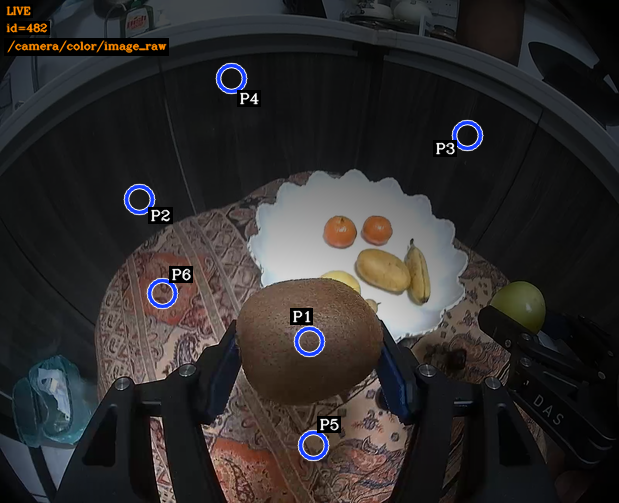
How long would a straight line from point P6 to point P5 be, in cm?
Just about 27.3 cm.
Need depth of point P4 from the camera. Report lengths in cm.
It's 29.7 cm away.
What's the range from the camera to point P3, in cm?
Roughly 31.6 cm.
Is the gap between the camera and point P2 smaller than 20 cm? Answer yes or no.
No
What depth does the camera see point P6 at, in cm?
The depth is 29.0 cm.
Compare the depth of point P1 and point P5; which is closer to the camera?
Looks like point P1.
